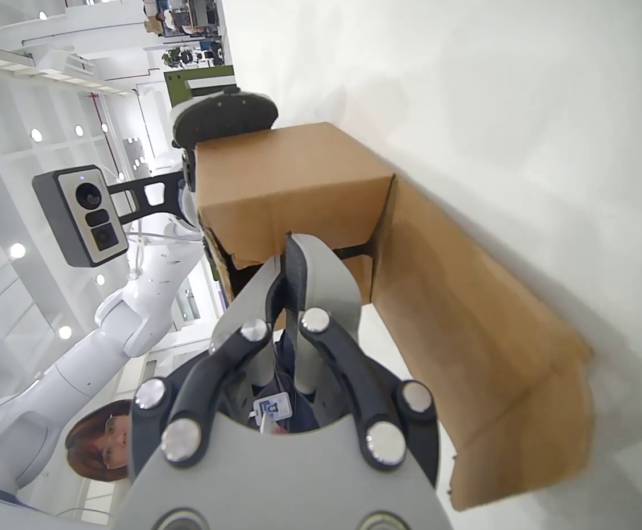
Give a pixel on a carton, and its distance along the optical axis in m. Write 'unknown' for anything that's not in the picture.
Answer: (281, 181), 0.103 m
For my depth test, please say which of the point at (529, 475) and the point at (267, 242) is the farther object.
Answer: point at (267, 242)
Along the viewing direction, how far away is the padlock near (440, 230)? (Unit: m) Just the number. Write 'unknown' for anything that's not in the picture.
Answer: unknown
